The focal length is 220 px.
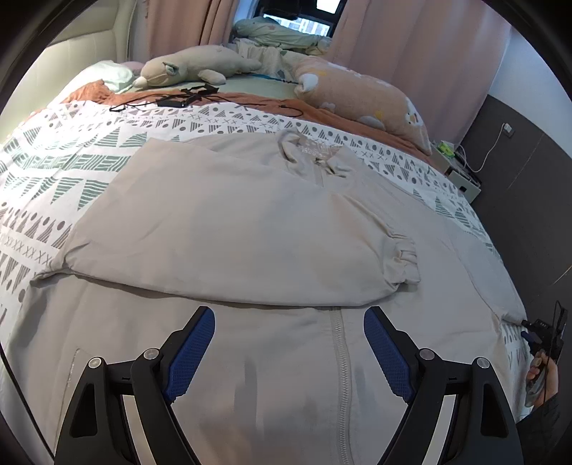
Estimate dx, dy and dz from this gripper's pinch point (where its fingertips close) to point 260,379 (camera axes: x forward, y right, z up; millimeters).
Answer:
(23, -22, -70)

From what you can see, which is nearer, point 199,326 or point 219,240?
point 199,326

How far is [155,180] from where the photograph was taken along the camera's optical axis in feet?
0.865

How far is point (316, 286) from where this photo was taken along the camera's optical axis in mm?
227

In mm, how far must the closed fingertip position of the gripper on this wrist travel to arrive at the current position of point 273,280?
89

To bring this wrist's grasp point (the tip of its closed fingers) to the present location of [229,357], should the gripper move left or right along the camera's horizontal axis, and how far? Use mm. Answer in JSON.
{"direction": "left", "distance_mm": 47}

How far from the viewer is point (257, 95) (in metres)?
0.686

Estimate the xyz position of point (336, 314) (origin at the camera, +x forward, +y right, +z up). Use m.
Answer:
(0.214, 0.051, -0.067)

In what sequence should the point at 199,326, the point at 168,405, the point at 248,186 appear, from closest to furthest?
the point at 168,405 < the point at 199,326 < the point at 248,186

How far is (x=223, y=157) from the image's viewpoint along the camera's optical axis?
33.0 cm

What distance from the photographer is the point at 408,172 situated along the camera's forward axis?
52.8 centimetres

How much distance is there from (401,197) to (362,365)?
38.0 centimetres

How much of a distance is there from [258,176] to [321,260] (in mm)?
163

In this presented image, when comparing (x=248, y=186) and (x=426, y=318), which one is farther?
(x=248, y=186)

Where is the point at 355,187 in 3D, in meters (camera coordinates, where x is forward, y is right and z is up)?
(0.379, 0.125, 0.113)

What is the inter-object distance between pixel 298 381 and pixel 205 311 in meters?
0.109

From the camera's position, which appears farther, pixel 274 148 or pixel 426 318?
pixel 274 148

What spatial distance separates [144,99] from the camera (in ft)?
1.611

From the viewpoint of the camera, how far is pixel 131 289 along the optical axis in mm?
169

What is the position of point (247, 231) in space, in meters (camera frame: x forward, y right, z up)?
(0.249, -0.045, 0.020)

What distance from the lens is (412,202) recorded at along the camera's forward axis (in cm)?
43.0

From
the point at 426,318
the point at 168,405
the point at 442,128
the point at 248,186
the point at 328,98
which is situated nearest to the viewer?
the point at 168,405

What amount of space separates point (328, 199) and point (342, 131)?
1.147 feet

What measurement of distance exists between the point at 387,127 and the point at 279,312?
870 mm

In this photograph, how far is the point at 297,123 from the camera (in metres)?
0.518

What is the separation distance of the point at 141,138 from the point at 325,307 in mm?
464

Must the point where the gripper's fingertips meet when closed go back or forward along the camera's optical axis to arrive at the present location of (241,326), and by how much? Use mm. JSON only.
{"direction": "forward", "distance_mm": 50}
